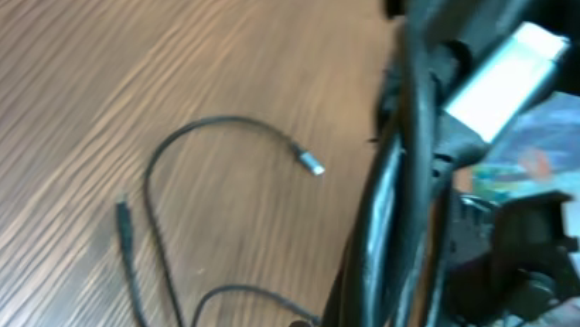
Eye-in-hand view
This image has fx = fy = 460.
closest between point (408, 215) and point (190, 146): point (408, 215)
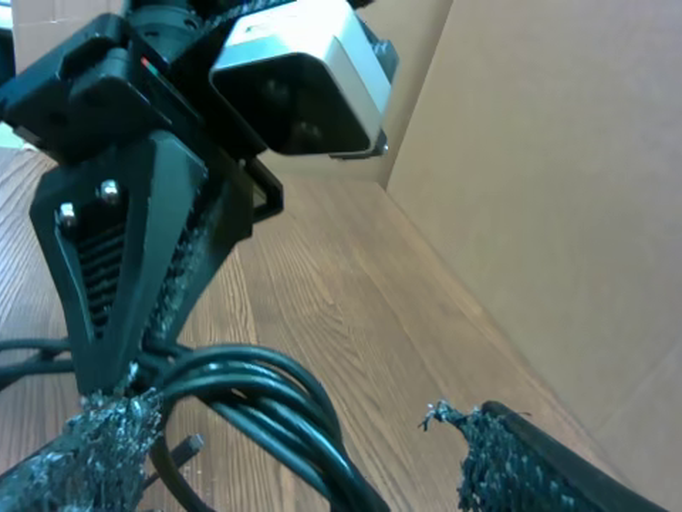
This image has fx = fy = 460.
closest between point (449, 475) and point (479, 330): point (449, 475)
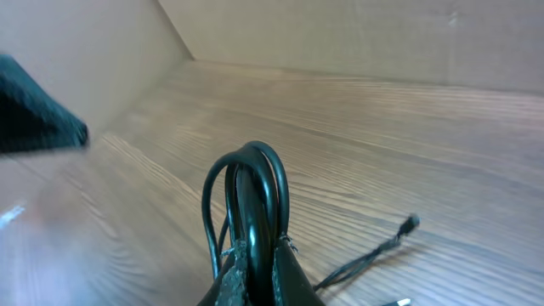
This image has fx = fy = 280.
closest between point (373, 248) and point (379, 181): point (373, 248)
